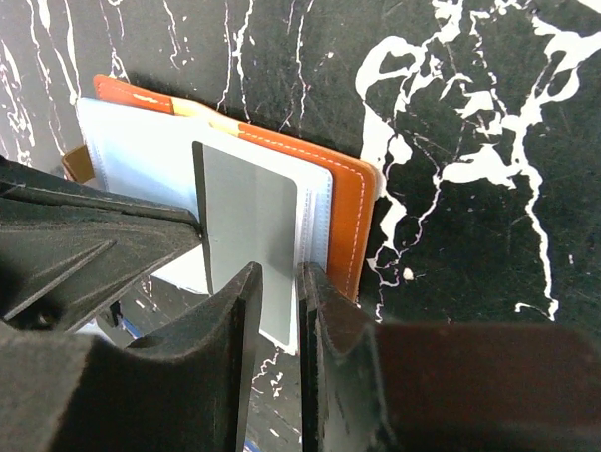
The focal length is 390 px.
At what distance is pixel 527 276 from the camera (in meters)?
0.109

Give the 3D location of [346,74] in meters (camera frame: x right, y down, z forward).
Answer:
(0.014, -0.046, 0.119)

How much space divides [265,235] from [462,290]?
0.245 ft

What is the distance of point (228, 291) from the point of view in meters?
0.108

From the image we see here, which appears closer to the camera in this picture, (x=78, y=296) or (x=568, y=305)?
(x=568, y=305)

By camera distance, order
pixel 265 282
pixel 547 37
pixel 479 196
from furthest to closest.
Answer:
pixel 265 282 > pixel 479 196 > pixel 547 37

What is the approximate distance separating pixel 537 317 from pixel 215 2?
0.484ft

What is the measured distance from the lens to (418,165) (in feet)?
0.380

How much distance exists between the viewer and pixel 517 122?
0.312 ft

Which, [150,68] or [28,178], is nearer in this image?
[28,178]

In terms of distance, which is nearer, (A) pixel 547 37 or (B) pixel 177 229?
(A) pixel 547 37

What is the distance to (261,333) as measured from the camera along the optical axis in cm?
19.2

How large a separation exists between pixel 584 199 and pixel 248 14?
115 mm

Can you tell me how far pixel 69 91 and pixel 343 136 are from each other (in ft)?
0.655

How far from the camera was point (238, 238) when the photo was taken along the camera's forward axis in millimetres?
168

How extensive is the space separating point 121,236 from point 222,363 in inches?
4.23

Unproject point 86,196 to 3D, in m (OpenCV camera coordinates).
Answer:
(-0.088, -0.012, 0.159)

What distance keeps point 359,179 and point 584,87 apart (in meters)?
0.061

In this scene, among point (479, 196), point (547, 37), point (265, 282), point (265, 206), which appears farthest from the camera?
point (265, 282)

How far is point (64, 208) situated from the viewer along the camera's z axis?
15.1 centimetres

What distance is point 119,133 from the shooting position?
18.6 cm

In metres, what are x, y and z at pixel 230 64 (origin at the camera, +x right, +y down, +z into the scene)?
(-0.026, -0.061, 0.147)

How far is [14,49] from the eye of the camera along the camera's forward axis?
26.7 cm
